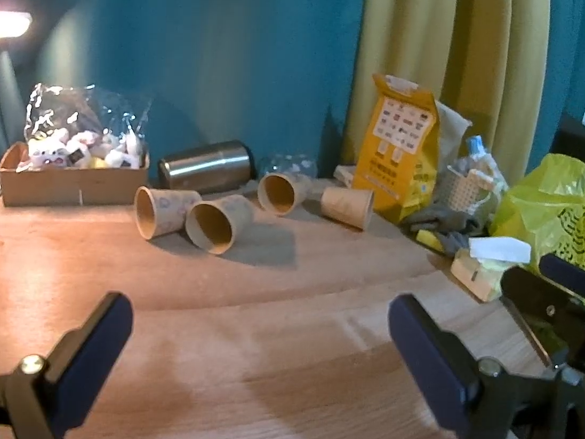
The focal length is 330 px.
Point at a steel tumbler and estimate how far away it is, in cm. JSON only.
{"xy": [206, 169], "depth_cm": 54.2}
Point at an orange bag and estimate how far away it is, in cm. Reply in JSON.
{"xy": [403, 150], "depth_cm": 54.3}
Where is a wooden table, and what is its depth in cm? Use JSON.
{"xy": [46, 289], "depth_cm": 30.6}
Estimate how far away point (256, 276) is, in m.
0.402
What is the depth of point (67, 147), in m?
0.437
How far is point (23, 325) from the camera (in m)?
0.255
